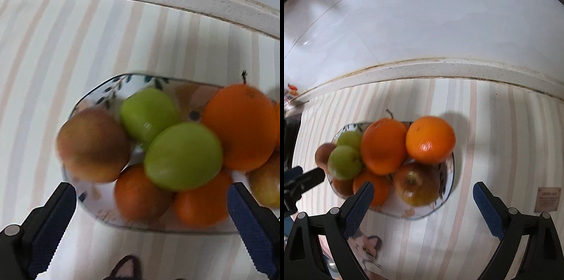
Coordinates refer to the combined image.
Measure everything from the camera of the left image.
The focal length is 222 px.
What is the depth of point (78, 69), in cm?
25.2
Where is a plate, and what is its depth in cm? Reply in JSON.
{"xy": [98, 215], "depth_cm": 19.7}
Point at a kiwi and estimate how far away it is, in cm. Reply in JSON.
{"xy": [93, 144], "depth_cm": 16.3}
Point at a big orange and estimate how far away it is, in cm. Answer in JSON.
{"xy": [241, 128], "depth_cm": 17.4}
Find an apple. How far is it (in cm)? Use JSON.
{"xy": [277, 180], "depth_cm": 18.2}
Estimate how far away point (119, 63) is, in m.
0.26
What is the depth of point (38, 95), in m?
0.24
